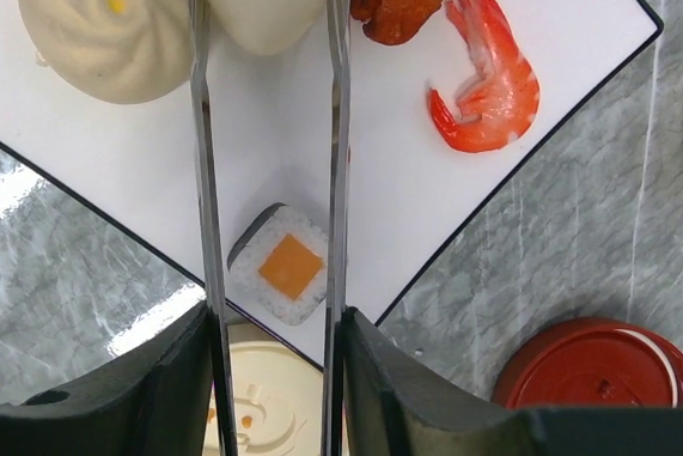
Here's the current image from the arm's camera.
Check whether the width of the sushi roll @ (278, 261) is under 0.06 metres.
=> yes
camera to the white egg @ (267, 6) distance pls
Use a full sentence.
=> The white egg @ (267, 6) lies at roughly 152 millimetres from the camera.
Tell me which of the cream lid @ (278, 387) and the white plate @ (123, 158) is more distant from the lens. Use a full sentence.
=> In this photo, of the cream lid @ (278, 387) and the white plate @ (123, 158), the more distant one is the cream lid.
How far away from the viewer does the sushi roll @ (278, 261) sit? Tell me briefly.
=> The sushi roll @ (278, 261) is at a depth of 192 millimetres.
